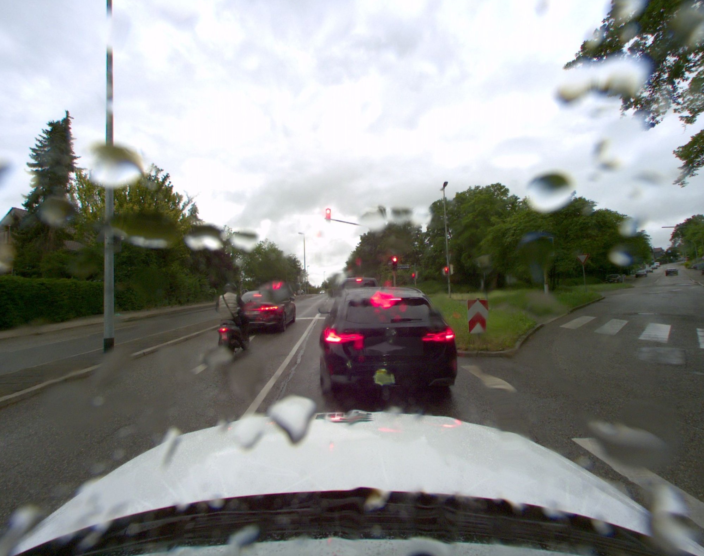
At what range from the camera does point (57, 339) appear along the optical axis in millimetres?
11430

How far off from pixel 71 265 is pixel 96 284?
258 cm

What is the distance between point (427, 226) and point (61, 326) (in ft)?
158

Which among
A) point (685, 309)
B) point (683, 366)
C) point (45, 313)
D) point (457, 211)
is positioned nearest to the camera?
point (683, 366)

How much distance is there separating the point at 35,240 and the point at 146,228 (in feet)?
25.4

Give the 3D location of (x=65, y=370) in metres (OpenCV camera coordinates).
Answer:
(-5.28, 1.68, 6.07)

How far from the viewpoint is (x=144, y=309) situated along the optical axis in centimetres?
2487

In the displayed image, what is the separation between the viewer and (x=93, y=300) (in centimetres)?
1960

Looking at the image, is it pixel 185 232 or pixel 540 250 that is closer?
pixel 540 250

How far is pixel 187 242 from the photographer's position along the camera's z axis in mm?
28139

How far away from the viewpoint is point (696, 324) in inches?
411

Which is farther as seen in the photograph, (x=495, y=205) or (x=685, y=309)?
(x=495, y=205)

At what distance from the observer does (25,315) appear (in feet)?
49.7

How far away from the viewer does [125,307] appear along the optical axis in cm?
2260

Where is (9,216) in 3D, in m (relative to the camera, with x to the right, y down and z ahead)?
(-34.14, -6.03, 32.83)

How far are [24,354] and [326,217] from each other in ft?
46.0

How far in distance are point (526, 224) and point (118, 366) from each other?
18.3m

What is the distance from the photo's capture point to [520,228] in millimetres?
18335

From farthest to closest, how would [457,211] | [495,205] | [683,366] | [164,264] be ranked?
[457,211], [495,205], [164,264], [683,366]

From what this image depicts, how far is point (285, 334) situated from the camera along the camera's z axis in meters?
10.9

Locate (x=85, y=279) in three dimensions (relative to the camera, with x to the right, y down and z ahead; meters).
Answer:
(-17.22, 0.07, 21.38)

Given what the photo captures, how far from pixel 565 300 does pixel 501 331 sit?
10316 mm

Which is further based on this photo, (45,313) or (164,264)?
(164,264)
